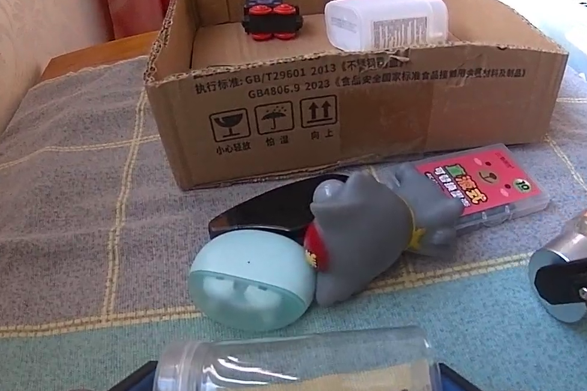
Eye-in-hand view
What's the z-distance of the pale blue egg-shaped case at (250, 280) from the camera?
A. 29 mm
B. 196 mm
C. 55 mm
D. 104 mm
B.
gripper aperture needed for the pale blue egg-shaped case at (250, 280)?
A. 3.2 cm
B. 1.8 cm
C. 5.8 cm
C.
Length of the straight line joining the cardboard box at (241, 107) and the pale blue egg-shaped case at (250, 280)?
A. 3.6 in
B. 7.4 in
A.
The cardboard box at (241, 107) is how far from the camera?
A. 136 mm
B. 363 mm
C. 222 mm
C.
